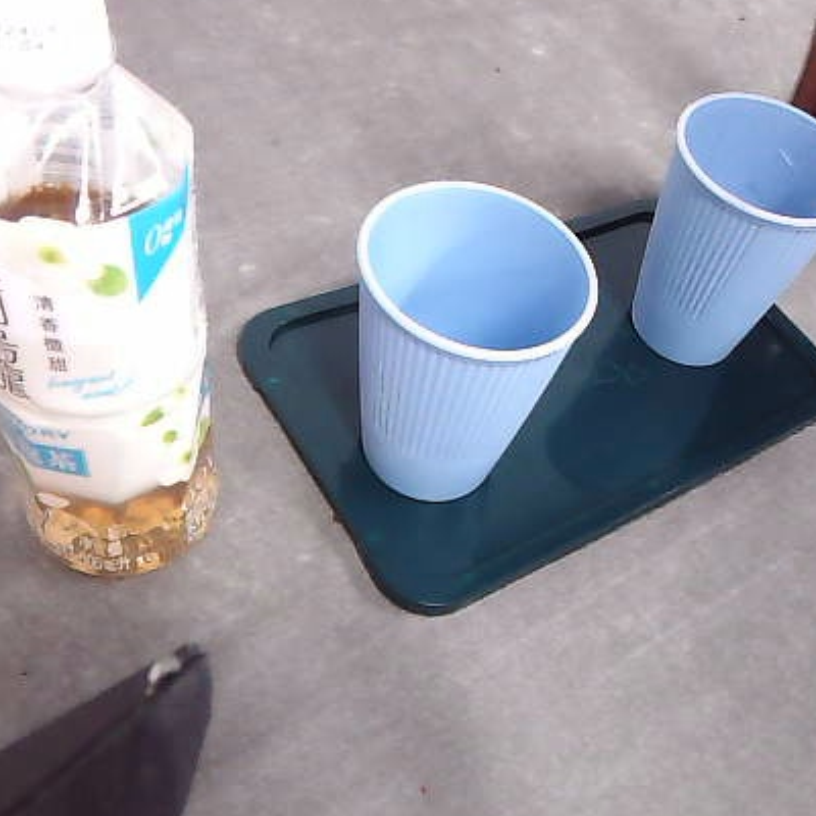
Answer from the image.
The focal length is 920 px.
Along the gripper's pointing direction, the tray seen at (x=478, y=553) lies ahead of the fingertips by 0.230 m.
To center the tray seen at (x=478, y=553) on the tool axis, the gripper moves 0.023 m left and 0.102 m down.
